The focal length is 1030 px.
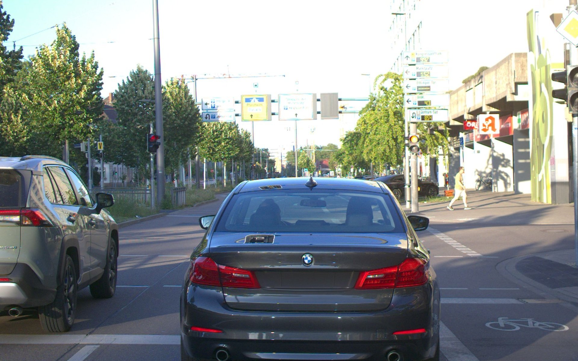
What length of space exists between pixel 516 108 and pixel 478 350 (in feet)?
156

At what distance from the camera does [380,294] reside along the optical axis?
6.49 meters

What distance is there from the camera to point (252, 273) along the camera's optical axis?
653 cm

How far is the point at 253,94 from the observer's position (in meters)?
74.8

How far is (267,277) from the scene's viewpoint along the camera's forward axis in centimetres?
651

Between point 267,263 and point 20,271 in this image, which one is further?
point 20,271

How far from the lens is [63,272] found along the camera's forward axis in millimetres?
9182

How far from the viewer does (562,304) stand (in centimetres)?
1199

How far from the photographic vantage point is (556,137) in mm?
41871

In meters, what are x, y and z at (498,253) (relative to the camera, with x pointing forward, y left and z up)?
(19.08, -3.91, -1.41)

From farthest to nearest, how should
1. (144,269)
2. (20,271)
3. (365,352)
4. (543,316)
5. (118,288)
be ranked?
1. (144,269)
2. (118,288)
3. (543,316)
4. (20,271)
5. (365,352)

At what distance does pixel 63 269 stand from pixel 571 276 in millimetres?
8274

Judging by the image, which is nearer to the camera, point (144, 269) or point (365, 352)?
point (365, 352)

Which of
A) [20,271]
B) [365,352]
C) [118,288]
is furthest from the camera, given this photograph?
[118,288]

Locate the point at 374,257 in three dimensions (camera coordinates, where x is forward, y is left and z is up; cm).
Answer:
(655, -55, -51)

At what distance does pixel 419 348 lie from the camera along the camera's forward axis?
652 cm

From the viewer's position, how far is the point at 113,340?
30.2 feet

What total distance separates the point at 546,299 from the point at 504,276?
267cm

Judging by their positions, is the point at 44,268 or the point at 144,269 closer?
the point at 44,268

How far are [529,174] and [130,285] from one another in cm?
4387

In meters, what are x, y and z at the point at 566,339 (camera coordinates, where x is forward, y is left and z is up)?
(9.51, -2.57, -1.49)

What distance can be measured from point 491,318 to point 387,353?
4688mm

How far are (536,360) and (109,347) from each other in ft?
11.8
